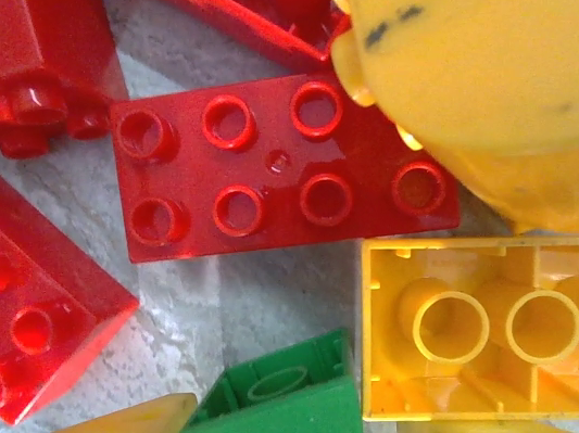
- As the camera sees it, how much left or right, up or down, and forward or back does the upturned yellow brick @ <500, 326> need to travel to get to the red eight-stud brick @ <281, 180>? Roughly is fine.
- 4 centimetres left; 3 centimetres up; 0 centimetres forward
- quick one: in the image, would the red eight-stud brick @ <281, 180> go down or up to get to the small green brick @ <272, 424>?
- down
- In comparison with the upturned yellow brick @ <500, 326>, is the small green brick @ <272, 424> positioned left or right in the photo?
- left
